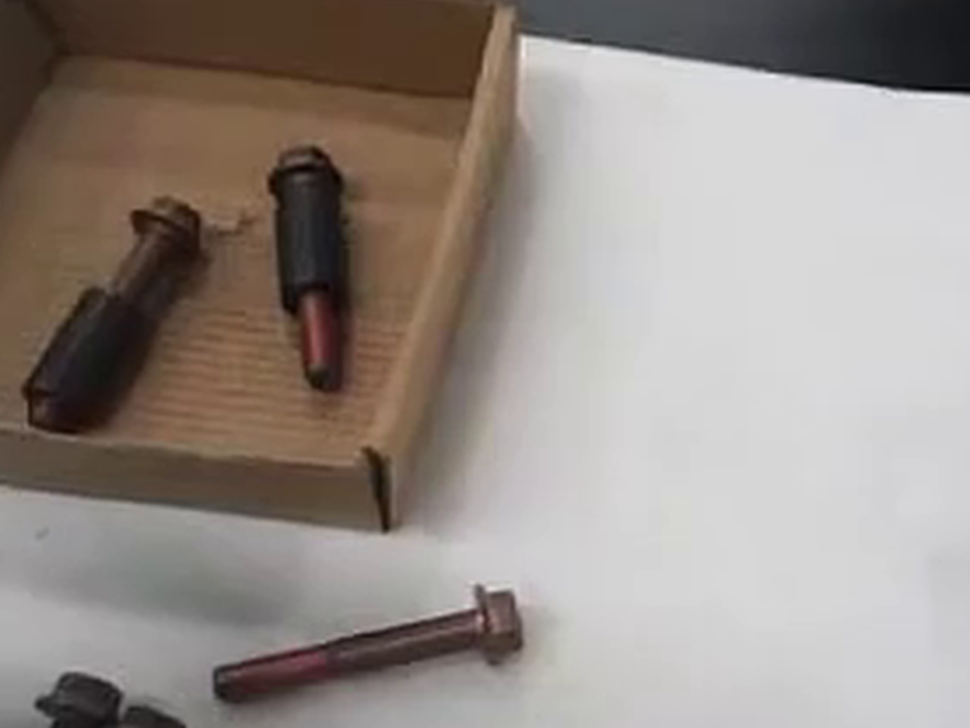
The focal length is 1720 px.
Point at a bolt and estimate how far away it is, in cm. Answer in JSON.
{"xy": [488, 631], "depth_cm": 41.8}
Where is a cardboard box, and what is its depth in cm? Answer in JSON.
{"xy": [92, 85], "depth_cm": 52.1}
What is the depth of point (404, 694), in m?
0.421
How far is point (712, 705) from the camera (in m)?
0.422
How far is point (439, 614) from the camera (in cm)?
42.5
